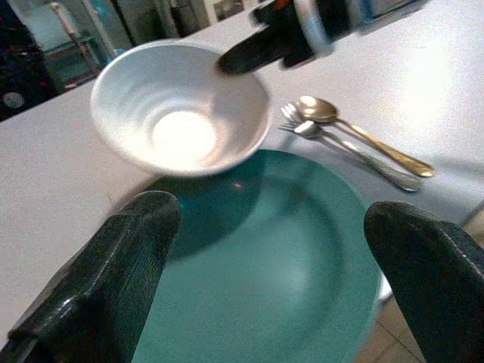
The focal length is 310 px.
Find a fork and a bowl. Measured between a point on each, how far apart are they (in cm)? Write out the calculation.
Fork: pixel (306, 128), depth ~ 34.9 cm
Bowl: pixel (178, 119), depth ~ 31.9 cm
Gap across the image ~ 13.8 cm
Depth gap = 34.9 - 31.9 = 3.0 cm
Distance = sqrt(gap across the image**2 + depth gap**2) = sqrt(13.8**2 + 3.0**2) = 14.1 cm
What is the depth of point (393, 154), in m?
0.296
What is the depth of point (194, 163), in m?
0.302
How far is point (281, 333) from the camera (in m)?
0.190
